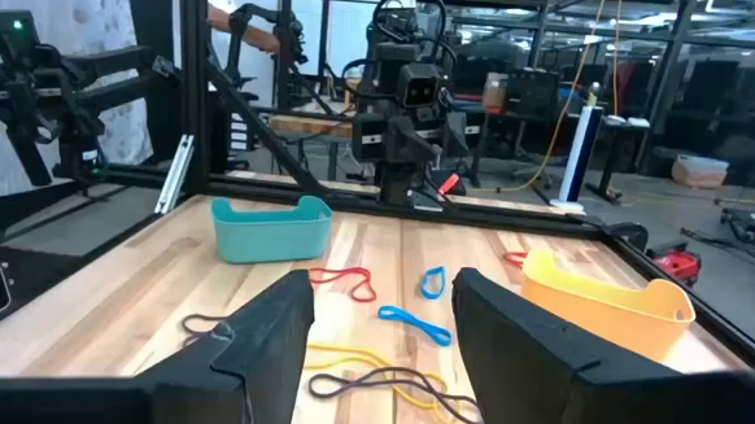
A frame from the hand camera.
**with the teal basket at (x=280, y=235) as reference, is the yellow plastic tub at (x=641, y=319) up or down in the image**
down

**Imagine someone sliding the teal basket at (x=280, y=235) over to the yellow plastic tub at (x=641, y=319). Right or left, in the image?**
right

